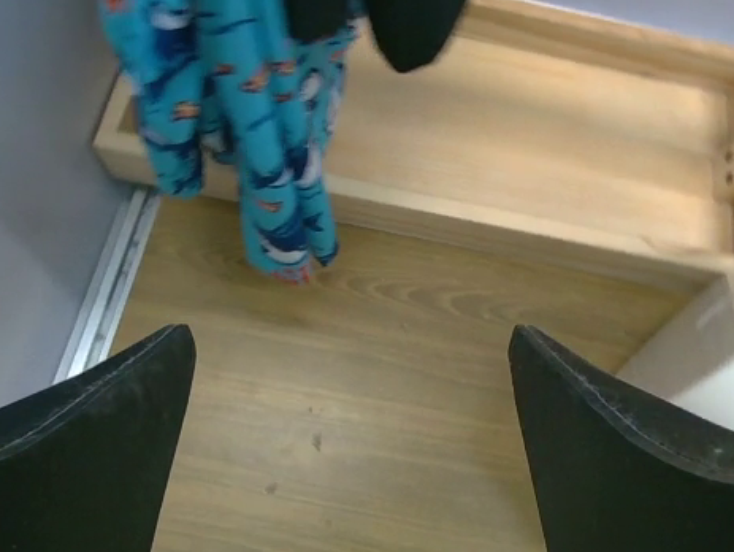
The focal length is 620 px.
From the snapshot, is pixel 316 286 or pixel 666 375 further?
pixel 316 286

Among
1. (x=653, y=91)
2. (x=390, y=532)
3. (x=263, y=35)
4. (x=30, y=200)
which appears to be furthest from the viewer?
(x=653, y=91)

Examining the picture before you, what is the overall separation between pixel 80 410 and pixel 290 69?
177 millimetres

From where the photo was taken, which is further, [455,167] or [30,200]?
[455,167]

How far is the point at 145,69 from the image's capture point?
0.789 ft

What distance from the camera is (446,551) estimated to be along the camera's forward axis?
45.5 centimetres

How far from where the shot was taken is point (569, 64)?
60.7 centimetres

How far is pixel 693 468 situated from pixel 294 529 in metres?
0.427

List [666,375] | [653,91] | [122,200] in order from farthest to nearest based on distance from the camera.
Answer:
[653,91], [122,200], [666,375]

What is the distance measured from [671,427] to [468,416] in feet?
1.364

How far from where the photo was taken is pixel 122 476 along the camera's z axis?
11.1 centimetres

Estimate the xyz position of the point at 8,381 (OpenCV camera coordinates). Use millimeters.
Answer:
(-255, 75, 443)

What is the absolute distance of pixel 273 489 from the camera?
460mm

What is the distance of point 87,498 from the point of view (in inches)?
3.88

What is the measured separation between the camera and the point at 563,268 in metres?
0.537

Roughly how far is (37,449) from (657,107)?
0.640 m

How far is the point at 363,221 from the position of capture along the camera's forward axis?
52.3 centimetres

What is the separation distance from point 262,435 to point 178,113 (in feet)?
0.925

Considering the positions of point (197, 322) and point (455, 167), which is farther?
point (455, 167)

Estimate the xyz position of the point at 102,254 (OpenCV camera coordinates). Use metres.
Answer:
(-0.228, -0.019, 0.537)

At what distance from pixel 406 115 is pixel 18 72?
0.319m

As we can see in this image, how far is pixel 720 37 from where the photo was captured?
637 millimetres

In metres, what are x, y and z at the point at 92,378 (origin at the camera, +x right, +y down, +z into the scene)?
(-0.048, 0.018, 0.109)
